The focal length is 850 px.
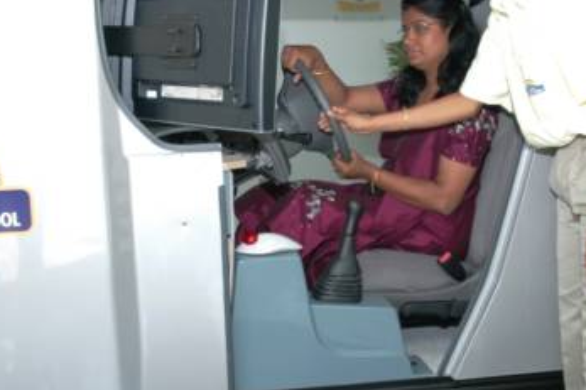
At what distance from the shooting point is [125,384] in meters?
1.94

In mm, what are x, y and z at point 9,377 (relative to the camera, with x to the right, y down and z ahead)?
(-645, 414, 1915)

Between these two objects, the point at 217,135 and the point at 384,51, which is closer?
the point at 217,135

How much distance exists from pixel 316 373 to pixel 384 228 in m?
0.57

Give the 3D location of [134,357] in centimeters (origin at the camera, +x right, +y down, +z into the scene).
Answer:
(-36, 37, 191)

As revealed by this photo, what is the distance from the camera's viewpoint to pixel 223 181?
6.28ft

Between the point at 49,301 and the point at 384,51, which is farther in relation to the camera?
the point at 384,51

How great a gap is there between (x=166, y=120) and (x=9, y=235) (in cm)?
46

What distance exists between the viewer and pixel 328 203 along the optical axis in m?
2.47

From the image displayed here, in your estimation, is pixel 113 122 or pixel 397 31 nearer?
pixel 113 122

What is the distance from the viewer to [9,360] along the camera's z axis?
6.26 ft

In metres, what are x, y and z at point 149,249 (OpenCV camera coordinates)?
(-0.32, 0.12, 1.87)

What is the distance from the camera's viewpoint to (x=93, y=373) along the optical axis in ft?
6.37

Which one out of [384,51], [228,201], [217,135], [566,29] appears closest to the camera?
[566,29]

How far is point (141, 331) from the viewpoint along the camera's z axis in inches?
74.3

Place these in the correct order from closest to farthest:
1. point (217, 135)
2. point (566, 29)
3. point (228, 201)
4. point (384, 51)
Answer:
point (566, 29) → point (228, 201) → point (217, 135) → point (384, 51)

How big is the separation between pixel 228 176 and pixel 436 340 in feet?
2.94

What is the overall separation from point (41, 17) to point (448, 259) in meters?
1.27

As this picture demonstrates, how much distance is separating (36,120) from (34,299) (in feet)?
1.32

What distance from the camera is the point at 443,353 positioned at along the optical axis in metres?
2.28

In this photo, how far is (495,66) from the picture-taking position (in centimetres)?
199

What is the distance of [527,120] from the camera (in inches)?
71.8

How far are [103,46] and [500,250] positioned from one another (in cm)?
105
